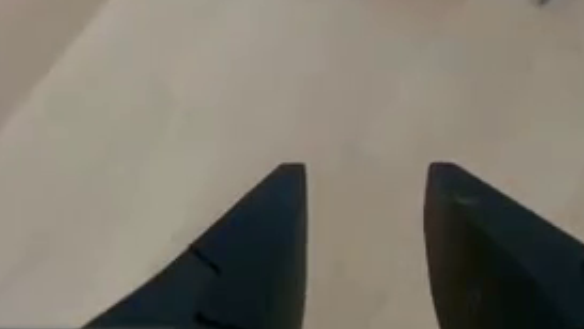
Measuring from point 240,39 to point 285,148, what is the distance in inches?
2.26

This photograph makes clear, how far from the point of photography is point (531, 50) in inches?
13.22

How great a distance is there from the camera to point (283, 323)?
8.2 centimetres

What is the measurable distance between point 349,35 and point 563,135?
113mm

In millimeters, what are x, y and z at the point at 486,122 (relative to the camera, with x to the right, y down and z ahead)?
(93, -20, 330)

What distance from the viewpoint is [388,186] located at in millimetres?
324

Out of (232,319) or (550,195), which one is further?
(550,195)

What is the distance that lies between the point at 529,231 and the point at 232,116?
25.3 cm

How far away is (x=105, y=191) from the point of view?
318mm

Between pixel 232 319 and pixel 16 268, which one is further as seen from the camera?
pixel 16 268

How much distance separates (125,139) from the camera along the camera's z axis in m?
0.32

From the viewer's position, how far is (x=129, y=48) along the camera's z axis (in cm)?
32.9

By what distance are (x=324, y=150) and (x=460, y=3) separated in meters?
0.10

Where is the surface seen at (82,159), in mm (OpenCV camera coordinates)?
(-96, -3, 320)

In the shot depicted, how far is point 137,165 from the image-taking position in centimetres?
32.1

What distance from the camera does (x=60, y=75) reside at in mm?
325

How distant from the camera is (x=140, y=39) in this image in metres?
0.33

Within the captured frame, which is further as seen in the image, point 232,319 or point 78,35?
point 78,35

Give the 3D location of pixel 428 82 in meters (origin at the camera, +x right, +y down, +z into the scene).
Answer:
(0.066, -0.040, 0.332)

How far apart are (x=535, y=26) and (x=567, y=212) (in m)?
0.09

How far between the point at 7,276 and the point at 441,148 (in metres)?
0.20
